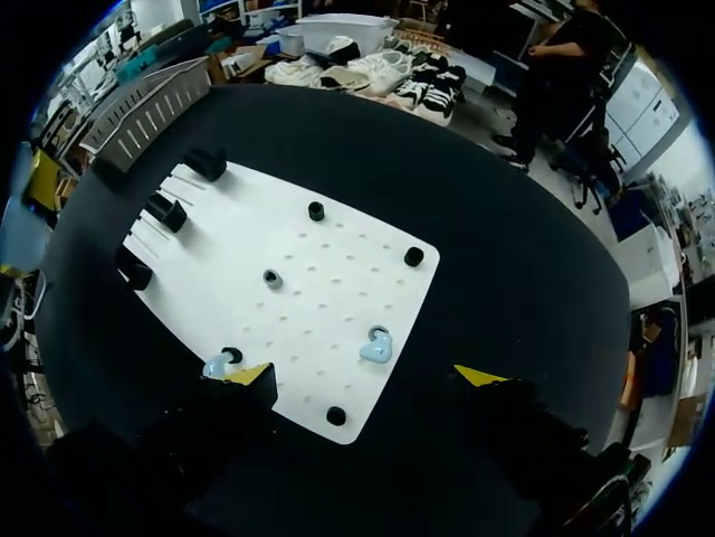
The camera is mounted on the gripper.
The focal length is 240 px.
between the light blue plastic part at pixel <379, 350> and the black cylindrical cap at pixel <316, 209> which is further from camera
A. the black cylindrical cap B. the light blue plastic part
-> A
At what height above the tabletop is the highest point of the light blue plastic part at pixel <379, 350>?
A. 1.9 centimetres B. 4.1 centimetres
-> B
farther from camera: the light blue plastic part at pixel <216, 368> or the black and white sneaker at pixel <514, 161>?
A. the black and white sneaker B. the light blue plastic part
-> A
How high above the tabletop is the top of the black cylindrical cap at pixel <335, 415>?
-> 1.8 centimetres
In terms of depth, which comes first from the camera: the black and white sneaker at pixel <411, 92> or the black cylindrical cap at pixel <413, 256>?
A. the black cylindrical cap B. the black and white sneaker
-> A
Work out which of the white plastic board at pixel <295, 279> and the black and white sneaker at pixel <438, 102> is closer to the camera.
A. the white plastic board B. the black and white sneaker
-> A
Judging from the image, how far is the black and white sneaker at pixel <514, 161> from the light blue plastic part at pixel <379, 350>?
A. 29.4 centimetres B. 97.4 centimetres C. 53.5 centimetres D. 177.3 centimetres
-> D
